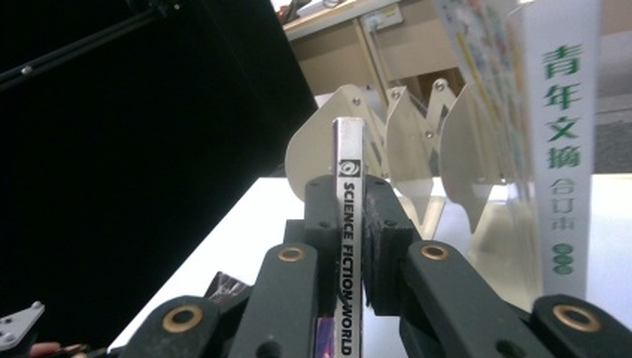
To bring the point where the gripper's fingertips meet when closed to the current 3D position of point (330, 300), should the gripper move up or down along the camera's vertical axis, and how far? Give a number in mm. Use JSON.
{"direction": "down", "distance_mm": 23}

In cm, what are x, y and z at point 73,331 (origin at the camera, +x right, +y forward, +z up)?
(-80.5, 106.9, -50.7)

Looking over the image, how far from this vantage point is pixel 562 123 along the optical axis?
10.3 centimetres

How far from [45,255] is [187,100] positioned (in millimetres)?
755

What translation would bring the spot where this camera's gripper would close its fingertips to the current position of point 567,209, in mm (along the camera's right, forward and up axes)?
(87, 10, -5)

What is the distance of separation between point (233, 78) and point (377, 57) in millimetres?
696

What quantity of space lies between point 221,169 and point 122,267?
57.7 cm

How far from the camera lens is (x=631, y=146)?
3.661 ft

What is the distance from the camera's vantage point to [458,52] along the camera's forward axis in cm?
25.4

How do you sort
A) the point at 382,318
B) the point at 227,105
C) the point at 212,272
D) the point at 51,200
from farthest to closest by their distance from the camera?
the point at 227,105 → the point at 51,200 → the point at 212,272 → the point at 382,318

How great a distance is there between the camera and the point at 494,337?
48mm

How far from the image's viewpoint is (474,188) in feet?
1.088

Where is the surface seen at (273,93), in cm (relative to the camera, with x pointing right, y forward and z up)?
(-20.4, 156.5, 41.7)

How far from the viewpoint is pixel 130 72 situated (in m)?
1.208

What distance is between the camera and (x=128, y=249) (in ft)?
3.968

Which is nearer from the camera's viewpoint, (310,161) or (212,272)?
(310,161)

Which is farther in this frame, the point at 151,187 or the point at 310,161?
the point at 151,187

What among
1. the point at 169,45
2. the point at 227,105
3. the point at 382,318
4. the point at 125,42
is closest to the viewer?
the point at 382,318

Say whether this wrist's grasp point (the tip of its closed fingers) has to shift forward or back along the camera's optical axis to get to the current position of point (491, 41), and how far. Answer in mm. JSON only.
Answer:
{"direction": "forward", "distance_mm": 59}

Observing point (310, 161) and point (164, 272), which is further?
point (164, 272)

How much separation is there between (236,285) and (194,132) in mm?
1141

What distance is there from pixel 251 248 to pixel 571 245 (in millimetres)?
423

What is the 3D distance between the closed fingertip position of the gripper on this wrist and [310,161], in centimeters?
22.5

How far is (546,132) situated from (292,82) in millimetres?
1510

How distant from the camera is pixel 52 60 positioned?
1.020m

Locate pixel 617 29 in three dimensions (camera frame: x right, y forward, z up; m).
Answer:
(1.025, 1.097, 0.511)

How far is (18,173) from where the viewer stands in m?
0.962
